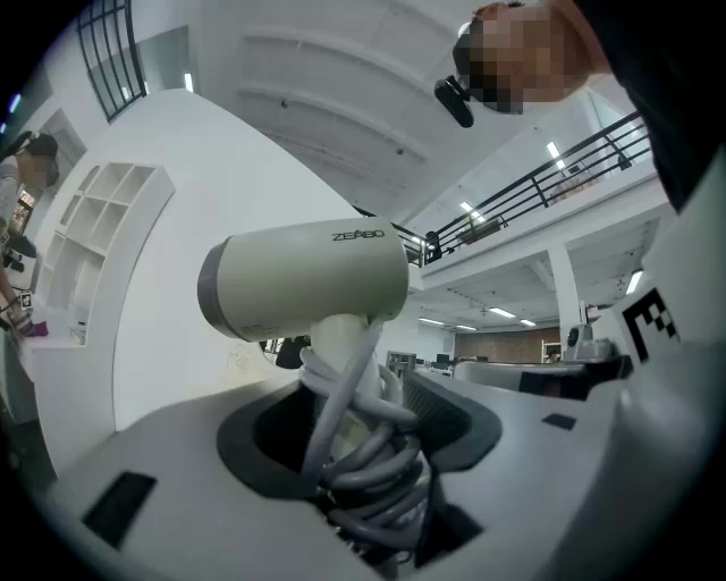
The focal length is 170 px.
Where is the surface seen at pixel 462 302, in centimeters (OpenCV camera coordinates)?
(259.3, 33.1, 406.9)

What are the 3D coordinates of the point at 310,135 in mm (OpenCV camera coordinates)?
(-1324, -3920, 3362)

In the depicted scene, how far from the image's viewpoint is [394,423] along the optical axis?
82 millimetres

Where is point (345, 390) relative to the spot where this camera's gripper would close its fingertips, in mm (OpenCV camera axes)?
(-17, -1, -29)

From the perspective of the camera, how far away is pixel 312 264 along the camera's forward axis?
9.6 centimetres

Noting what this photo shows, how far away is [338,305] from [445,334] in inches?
277.50

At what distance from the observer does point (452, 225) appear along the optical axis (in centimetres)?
330.8

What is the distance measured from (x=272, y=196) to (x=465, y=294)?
4.040m

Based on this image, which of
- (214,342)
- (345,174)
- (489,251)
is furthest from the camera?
(345,174)

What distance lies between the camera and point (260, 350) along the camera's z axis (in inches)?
32.22

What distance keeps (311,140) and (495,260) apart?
16.165 feet

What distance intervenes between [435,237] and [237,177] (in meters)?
3.736

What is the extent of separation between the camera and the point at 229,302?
0.090 metres

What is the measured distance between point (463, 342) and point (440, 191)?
544.3cm

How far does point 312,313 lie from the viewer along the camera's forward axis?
0.324 feet

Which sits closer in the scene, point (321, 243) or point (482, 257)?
point (321, 243)

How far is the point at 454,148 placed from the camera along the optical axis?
9.541 ft

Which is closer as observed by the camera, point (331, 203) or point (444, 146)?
point (331, 203)

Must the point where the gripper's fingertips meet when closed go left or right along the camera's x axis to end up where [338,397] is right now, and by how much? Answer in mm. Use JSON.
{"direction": "left", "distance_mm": 20}

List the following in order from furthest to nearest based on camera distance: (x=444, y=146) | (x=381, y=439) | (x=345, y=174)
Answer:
(x=345, y=174)
(x=444, y=146)
(x=381, y=439)

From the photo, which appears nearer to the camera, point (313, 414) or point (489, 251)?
point (313, 414)

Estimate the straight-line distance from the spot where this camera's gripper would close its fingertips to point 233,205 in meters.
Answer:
1.343

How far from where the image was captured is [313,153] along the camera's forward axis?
3863 millimetres

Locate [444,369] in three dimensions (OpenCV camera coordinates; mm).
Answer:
(2875, 2814, 5371)

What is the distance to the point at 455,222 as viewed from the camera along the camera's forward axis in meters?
3.223

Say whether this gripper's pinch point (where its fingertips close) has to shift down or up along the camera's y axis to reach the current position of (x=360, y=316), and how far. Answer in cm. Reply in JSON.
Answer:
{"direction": "up", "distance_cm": 3.7}

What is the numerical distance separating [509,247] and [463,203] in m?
3.238
